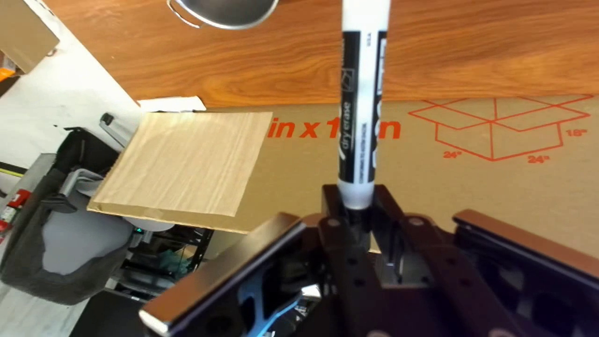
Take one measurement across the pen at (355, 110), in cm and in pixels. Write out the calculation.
Real size: about 1.6 cm
Opposite edges: (341, 109), (380, 112)
Apparent size = sqrt((380 - 341)^2 + (112 - 109)^2) = 39 px
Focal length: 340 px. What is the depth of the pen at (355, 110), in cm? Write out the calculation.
Depth = focal length * real size / apparent size = 340 * 1.6 / 39 = 13.9 cm
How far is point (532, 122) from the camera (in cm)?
30.9
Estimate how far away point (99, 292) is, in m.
1.878
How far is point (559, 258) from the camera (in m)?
0.099
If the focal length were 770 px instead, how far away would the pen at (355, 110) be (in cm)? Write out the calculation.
Depth = focal length * real size / apparent size = 770 * 1.6 / 39 = 31.6 cm
